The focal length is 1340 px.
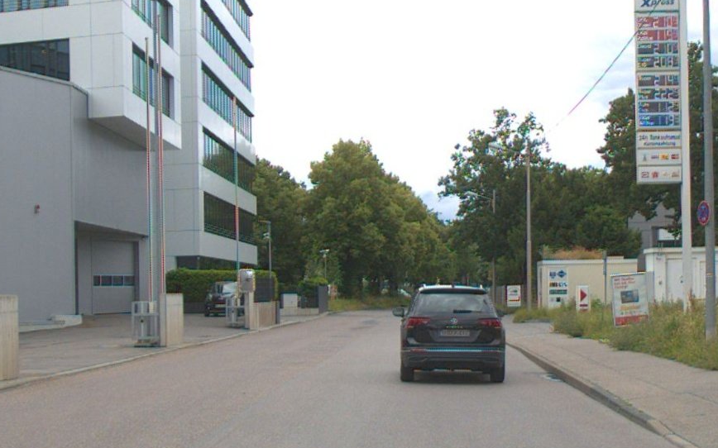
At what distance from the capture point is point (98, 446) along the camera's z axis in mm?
12941

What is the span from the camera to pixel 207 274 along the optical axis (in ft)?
223

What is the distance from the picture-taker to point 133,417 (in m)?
16.0

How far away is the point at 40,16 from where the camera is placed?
5834 centimetres

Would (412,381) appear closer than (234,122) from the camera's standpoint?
Yes

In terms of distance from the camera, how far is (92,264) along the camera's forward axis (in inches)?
2571

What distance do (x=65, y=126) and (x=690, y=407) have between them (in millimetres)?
42031

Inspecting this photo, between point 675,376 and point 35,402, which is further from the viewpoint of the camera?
point 675,376

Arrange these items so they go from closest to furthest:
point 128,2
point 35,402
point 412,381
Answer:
point 35,402, point 412,381, point 128,2

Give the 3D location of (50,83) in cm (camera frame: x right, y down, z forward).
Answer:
(-1201, -519, 5327)

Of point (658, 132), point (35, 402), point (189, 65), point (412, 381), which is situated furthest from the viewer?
point (189, 65)

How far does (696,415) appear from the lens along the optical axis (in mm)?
14800

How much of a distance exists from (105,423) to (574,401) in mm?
6655

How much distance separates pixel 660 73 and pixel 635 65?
743mm

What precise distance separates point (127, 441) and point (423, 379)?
10403 mm

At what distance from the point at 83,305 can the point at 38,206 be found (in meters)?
12.9

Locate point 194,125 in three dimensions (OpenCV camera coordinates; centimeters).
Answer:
(-912, -524, 7560)

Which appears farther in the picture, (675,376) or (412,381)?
(412,381)

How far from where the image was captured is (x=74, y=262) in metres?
54.3

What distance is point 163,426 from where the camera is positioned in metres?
15.0

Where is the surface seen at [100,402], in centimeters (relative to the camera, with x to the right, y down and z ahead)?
(-355, 236, 1858)

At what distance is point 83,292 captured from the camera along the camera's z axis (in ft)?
211

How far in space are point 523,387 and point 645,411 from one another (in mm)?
5277
